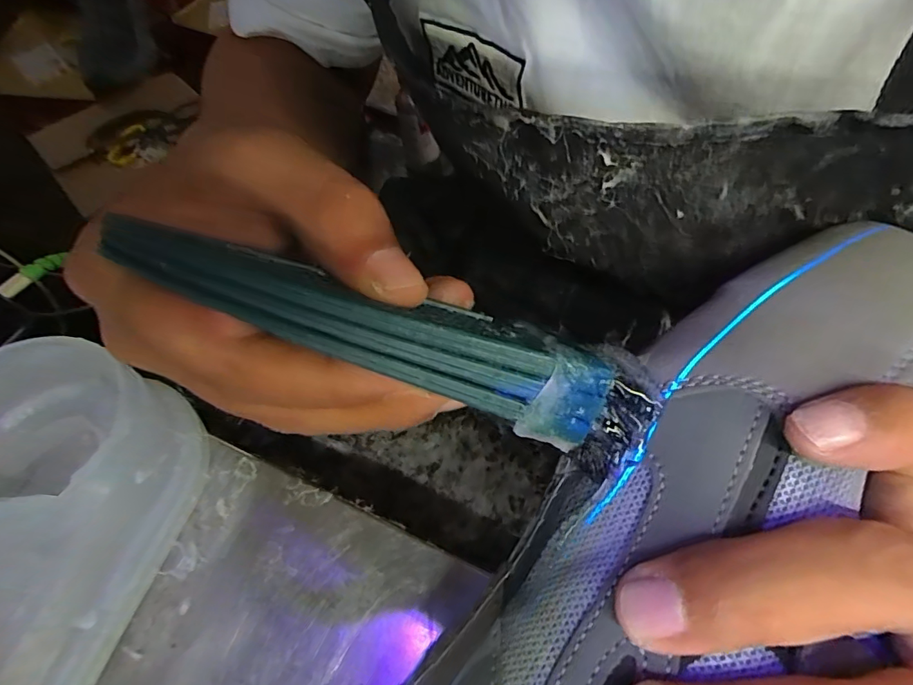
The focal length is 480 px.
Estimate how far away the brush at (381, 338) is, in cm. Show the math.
Edge pixels: (108, 215), (636, 446)
Physical span across the view: about 14.6 cm
Span in the image = sqrt((636 - 108)^2 + (446 - 215)^2) = 576 px
Distance from the camera = focal length * physical span / span in the image = 480 * 14.6 / 576 = 12.2 cm
